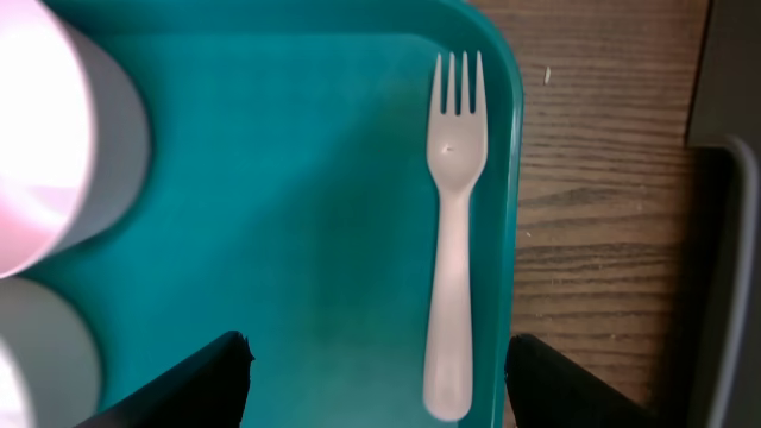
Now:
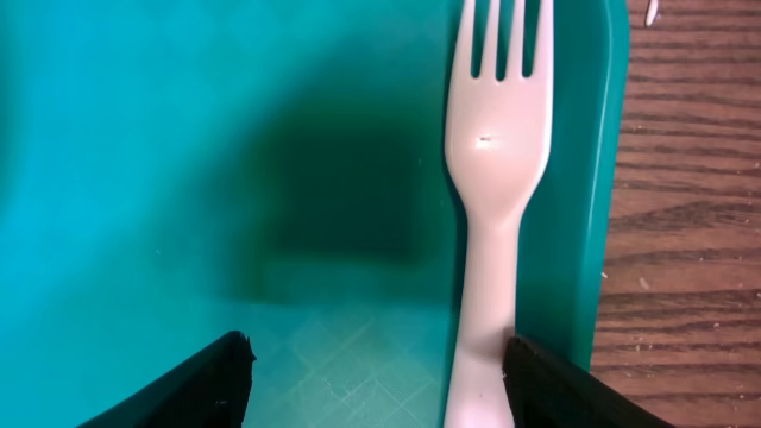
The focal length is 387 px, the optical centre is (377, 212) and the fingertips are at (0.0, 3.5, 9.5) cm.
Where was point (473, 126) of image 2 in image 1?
[442, 141]
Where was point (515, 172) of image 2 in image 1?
[467, 166]
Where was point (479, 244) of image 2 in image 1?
[446, 209]
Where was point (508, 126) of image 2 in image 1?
[462, 141]
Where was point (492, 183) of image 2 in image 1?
[454, 172]
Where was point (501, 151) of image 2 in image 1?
[458, 154]
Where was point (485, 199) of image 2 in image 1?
[449, 181]
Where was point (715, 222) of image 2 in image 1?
[594, 201]
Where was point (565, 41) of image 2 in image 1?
[492, 93]
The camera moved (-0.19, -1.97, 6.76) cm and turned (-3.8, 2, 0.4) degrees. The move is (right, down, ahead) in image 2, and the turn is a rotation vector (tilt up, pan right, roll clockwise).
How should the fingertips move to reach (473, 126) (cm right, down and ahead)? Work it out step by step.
Same point in image 1: (442, 141)
Lens distortion: small
With the camera's turn undone = (442, 141) rotated by (3.8, -2, -0.4) degrees = (428, 114)
Disparity in x = 428 − 473 = -45 px
Pixels from centre = 428 − 377 = 51 px
Depth = (focal length × move right − pixels from centre × move ahead) ÷ disparity = (387 × (-0.19) − 51 × 6.76) ÷ (-45) = (-73.53 − 344.76) ÷ (-45) = -418.29 ÷ (-45) = 9.3 cm
Right of the camera = (x − centre x) × depth ÷ focal length = (473 − 377) × 9.3 ÷ 387 = 2.3 cm
Down from the camera = (y − centre y) × depth ÷ focal length = (126 − 212) × 9.3 ÷ 387 = -2.1 cm
From the fingertips = (right, down, depth) − fingertips = (2.3, -2.1, 9.3) − (0.0, 3.5, 9.5) = (2.3, -5.6, -0.2) cm
Between the fingers? no
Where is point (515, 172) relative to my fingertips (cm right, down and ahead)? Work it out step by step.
Same point in image 1: (467, 166)
Lens distortion: small
With the camera's turn undone = (467, 166) rotated by (3.8, -2, -0.4) degrees = (453, 140)
Disparity in x = 453 − 515 = -62 px
Pixels from centre = 453 − 377 = 76 px
Depth = (focal length × move right − pixels from centre × move ahead) ÷ disparity = (387 × (-0.19) − 76 × 6.76) ÷ (-62) = (-73.53 − 513.76) ÷ (-62) = -587.29 ÷ (-62) = 9.5 cm
Right of the camera = (x − centre x) × depth ÷ focal length = (515 − 377) × 9.5 ÷ 387 = 3.4 cm
Down from the camera = (y − centre y) × depth ÷ focal length = (172 − 212) × 9.5 ÷ 387 = -1.0 cm
From the fingertips = (right, down, depth) − fingertips = (3.4, -1.0, 9.5) − (0.0, 3.5, 9.5) = (3.4, -4.5, 0.0) cm
Between the fingers? no
